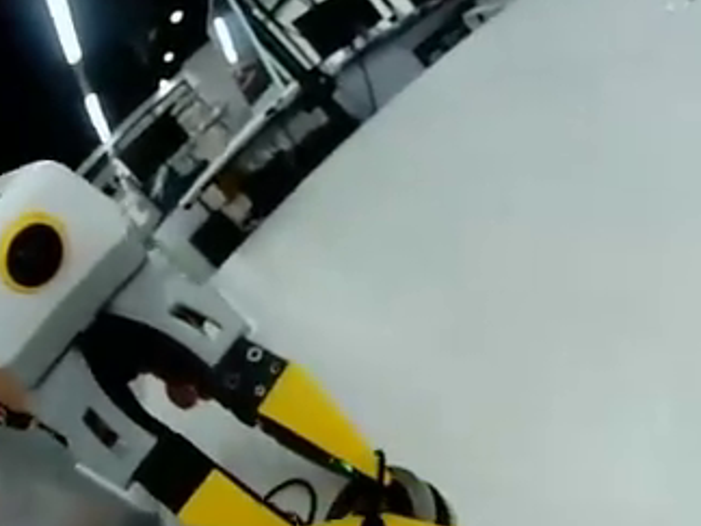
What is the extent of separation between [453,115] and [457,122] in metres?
0.029

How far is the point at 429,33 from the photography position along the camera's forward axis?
1840mm

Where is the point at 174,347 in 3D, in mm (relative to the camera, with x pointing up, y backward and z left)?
(-30, -159, 65)

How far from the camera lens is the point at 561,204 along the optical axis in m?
0.212

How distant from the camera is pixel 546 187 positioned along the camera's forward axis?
0.233 meters

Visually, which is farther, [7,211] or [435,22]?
[435,22]

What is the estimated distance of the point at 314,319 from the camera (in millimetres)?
299

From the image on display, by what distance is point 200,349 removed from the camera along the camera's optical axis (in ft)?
0.494

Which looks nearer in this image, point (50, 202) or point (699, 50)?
point (50, 202)

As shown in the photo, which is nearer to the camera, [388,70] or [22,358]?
[22,358]

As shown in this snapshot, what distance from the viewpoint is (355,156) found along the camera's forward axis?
565 mm

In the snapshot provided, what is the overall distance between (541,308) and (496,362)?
2.9 cm

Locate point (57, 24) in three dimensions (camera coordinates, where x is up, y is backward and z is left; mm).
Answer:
(1555, -2212, 1894)

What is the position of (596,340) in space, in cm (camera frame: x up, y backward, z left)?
(-2.6, -14.1, -8.5)

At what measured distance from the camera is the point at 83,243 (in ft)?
0.463

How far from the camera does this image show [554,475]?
11.5cm

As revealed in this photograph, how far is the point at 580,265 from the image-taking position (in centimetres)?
17.2

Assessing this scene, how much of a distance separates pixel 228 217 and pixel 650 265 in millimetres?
3839

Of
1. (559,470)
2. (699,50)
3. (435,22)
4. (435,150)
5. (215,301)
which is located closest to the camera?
(559,470)

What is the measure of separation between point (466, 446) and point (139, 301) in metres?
0.133

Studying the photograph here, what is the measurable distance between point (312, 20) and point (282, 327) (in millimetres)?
2458

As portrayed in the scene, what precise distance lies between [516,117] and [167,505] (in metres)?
0.340

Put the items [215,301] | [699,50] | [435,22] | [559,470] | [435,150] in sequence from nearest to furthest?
[559,470] < [215,301] < [699,50] < [435,150] < [435,22]
